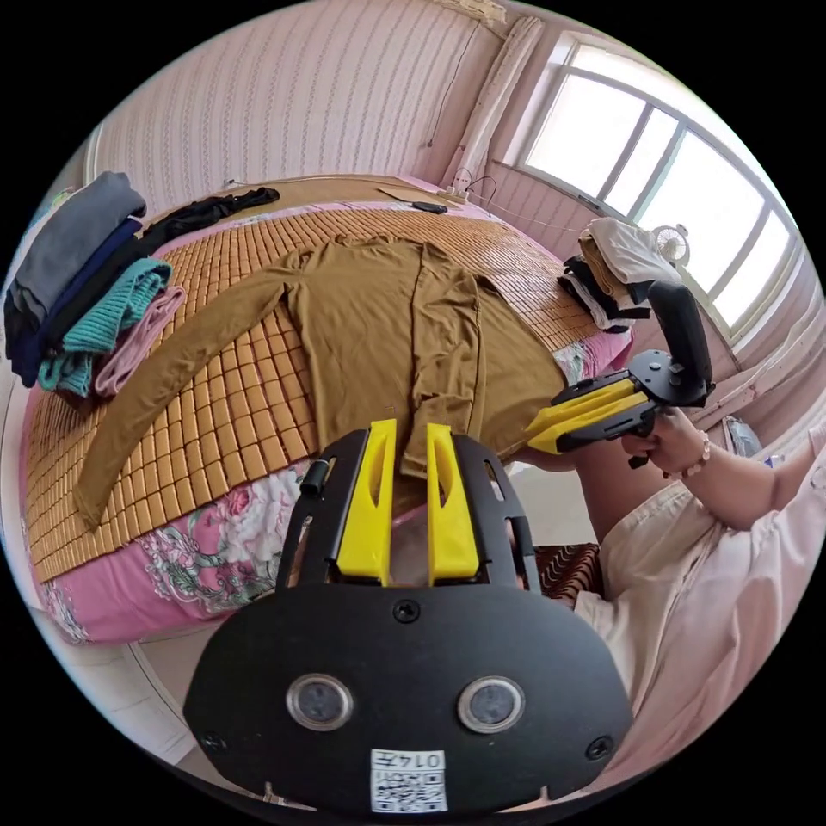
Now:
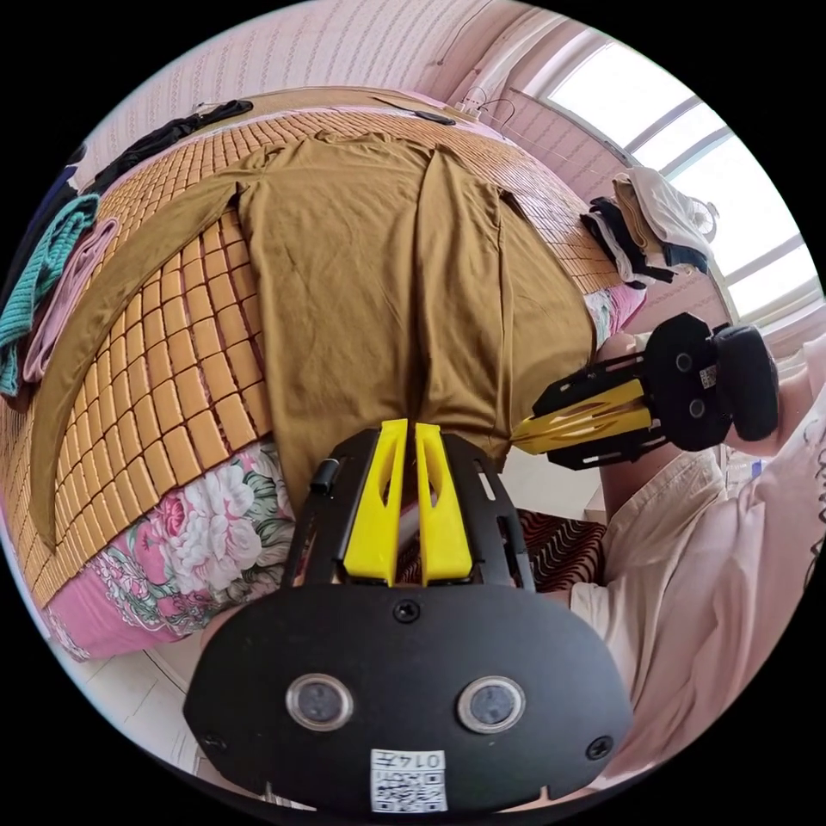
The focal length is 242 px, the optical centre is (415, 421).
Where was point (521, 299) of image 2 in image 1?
[493, 364]
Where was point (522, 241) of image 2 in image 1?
[496, 318]
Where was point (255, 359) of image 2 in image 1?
[308, 408]
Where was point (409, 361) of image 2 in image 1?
[406, 412]
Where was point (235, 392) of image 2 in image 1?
[294, 427]
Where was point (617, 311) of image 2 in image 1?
[593, 358]
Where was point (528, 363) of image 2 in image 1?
[497, 410]
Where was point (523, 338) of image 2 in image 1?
[493, 392]
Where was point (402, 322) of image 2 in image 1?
[402, 387]
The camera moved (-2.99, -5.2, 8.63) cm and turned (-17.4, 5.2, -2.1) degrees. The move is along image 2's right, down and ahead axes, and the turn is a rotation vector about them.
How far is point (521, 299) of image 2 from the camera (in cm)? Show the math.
Same point in image 1: (493, 364)
Lens distortion: too large to triangulate
Depth by eye ≈ 25.1 cm
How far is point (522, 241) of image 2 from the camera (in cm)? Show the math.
Same point in image 1: (496, 318)
Lens distortion: too large to triangulate
Depth by eye ≈ 28.5 cm
